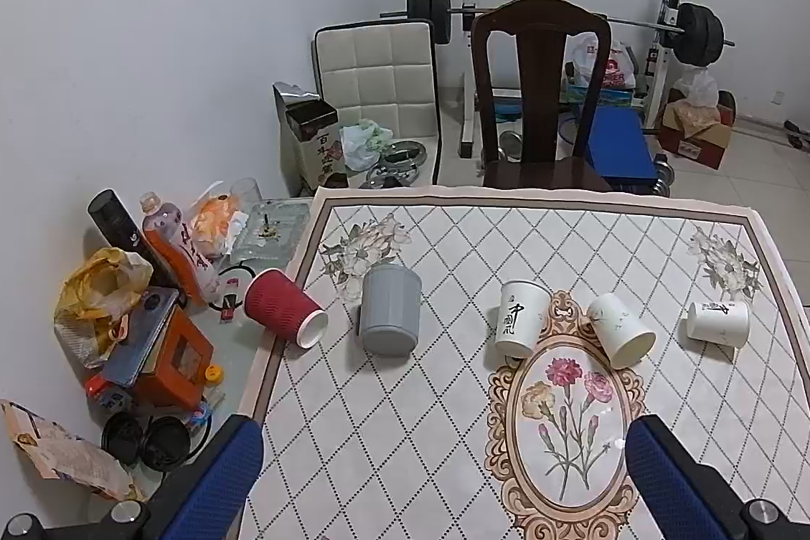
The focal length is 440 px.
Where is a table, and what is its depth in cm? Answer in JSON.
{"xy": [410, 491], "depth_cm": 48.3}
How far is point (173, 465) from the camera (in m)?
0.50
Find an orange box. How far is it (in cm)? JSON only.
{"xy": [176, 361], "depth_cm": 52.0}
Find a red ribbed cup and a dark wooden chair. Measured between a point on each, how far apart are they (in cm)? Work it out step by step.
Red ribbed cup: pixel (283, 308), depth ≈ 57.9 cm
Dark wooden chair: pixel (539, 90), depth ≈ 121.1 cm
Gap in the image plane ≈ 81.0 cm
Depth gap = 121.1 − 57.9 = 63.2 cm
Total distance = √(gap in the image plane² + depth gap²) = √(81.0² + 63.2²) = 102.7 cm
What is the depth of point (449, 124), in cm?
227.1
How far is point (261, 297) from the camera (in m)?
0.58
